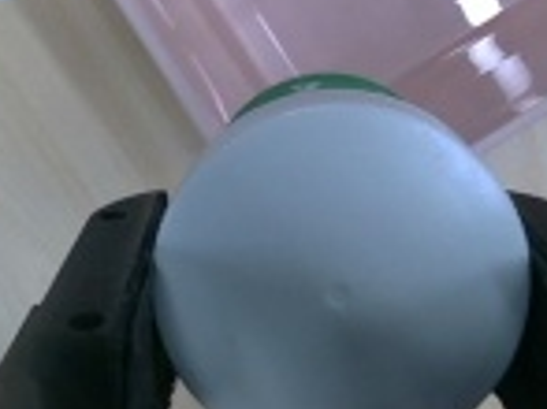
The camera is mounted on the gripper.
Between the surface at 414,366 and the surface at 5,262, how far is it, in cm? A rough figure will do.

approx. 26 cm

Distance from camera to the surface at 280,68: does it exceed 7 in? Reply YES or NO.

YES

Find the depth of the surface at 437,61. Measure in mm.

approx. 288 mm

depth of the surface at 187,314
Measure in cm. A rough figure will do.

approx. 8 cm

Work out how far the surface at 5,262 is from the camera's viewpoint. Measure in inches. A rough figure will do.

approx. 12 in

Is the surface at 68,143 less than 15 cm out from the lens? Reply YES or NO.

NO

